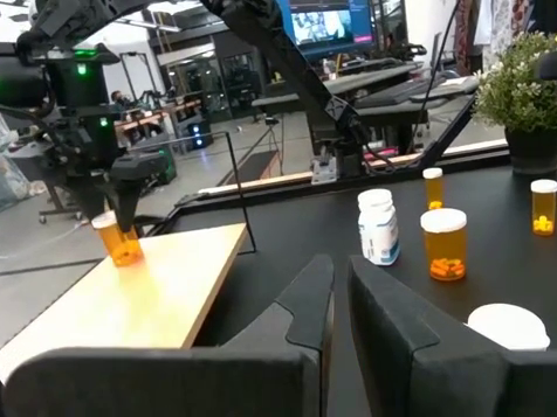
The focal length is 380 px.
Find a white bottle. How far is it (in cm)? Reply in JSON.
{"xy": [378, 223], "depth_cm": 43.6}
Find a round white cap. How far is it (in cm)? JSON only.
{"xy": [506, 322], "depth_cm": 21.3}
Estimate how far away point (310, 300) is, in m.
0.076
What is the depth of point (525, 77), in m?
0.537
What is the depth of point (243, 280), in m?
0.493
